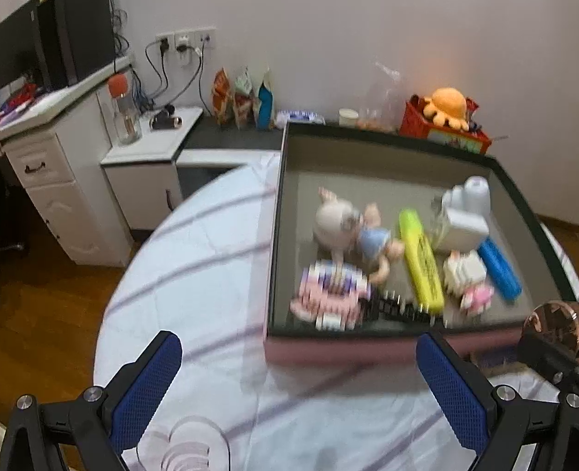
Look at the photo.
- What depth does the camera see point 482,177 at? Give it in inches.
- 12.5 inches.
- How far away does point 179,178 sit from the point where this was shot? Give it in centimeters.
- 91.8 centimeters.
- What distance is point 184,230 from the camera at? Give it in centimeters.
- 25.7 centimeters.
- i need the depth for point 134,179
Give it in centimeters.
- 89.4 centimeters.
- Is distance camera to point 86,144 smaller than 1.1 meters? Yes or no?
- Yes.
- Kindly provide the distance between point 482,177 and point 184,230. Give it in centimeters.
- 37.4 centimeters.
